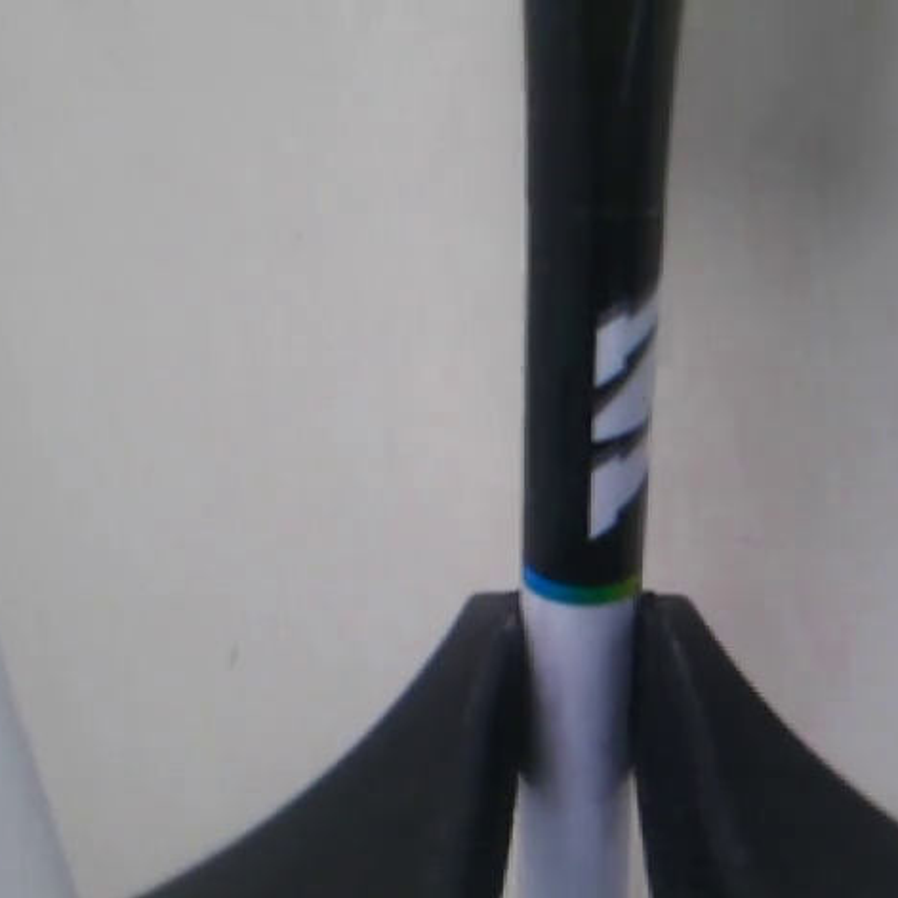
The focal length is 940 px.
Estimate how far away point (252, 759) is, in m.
0.225
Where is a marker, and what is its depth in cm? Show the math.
Location: (601, 286)
Endpoints: (525, 457), (647, 457)
Size in pixels = 647 - 525 = 122 px
True size ~ 1.2 cm
Distance from the camera = focal length * true size / size in pixels = 940 * 1.2 / 122 = 9.2 cm
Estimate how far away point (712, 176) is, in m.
0.149
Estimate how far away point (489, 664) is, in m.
0.095
